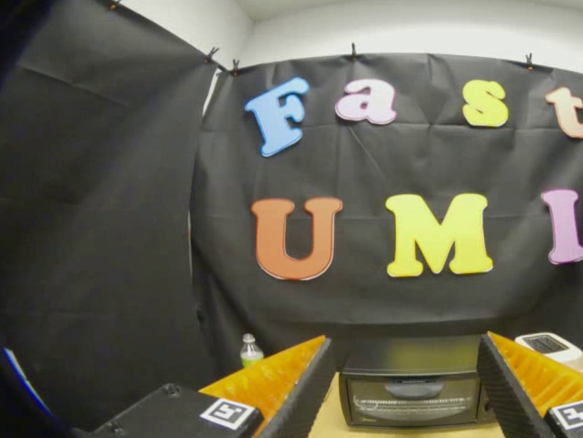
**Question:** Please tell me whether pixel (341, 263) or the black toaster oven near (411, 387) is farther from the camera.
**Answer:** Pixel (341, 263) lies farther out.

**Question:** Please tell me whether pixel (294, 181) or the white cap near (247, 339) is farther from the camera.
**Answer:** Pixel (294, 181) lies farther out.

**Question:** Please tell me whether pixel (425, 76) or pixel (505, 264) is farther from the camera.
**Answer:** Pixel (425, 76) lies farther out.

